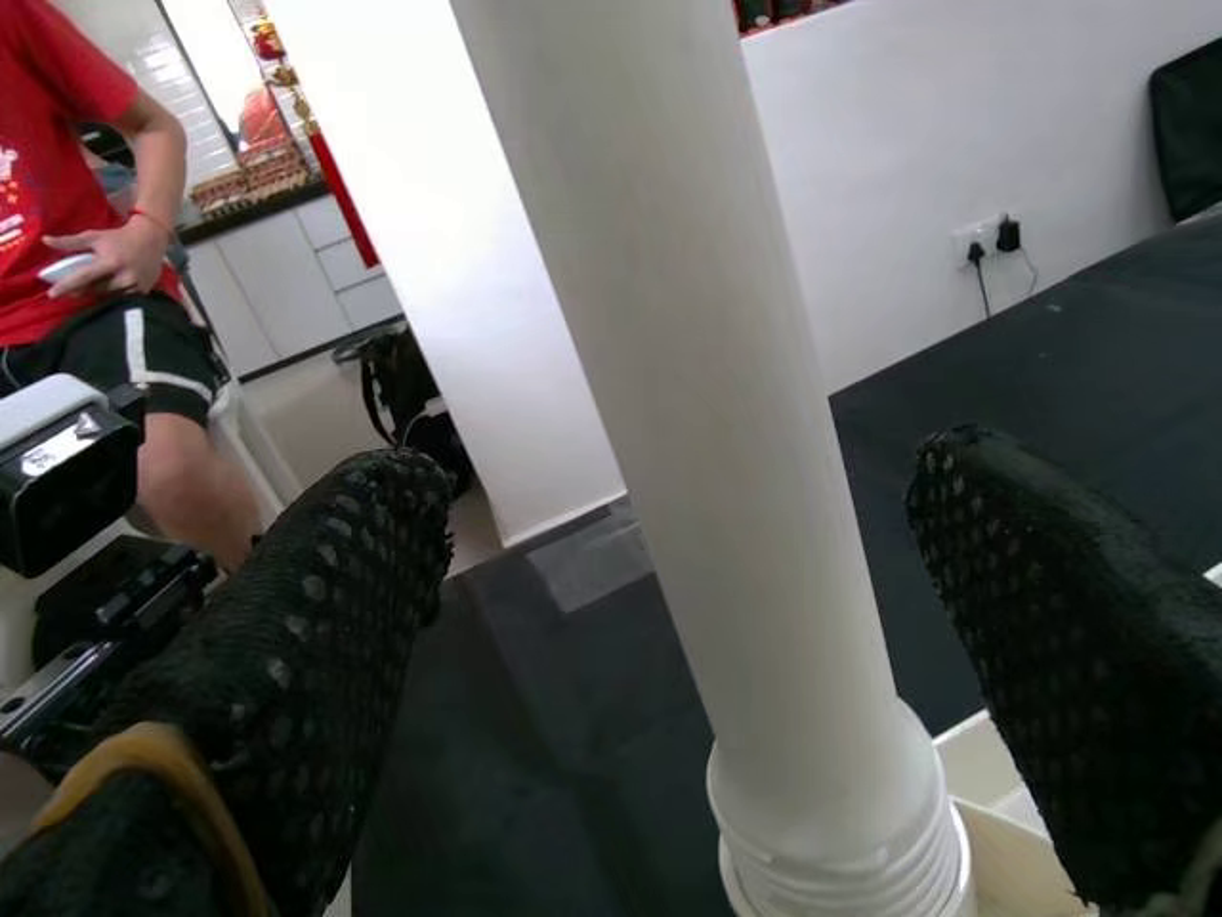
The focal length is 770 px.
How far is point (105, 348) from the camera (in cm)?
97.1
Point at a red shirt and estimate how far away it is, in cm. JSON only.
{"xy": [62, 85], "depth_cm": 107.3}
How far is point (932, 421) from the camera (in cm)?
44.2
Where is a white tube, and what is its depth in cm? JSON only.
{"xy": [621, 106], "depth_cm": 10.4}
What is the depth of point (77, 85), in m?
1.082
